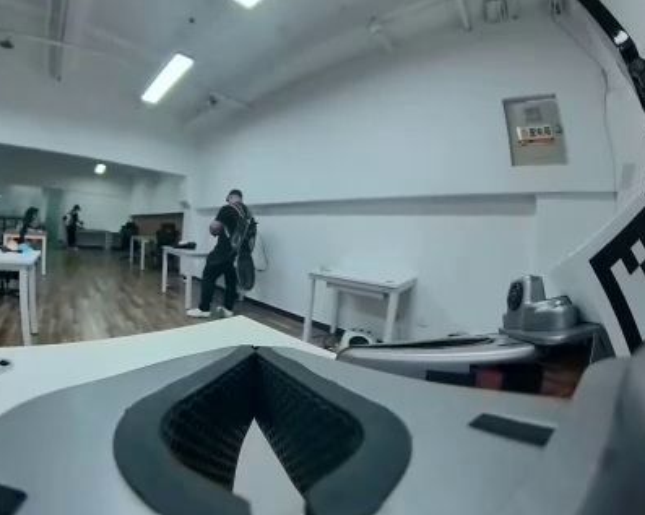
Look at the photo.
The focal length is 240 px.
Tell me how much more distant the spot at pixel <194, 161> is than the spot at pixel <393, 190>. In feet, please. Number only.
5.6
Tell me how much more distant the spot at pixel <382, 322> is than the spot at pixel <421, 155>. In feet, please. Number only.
1.1
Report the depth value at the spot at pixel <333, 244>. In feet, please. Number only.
8.8
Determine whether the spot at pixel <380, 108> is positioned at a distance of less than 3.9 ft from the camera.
Nope.
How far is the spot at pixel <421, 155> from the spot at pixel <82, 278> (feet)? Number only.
16.3
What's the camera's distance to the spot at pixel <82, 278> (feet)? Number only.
9.1
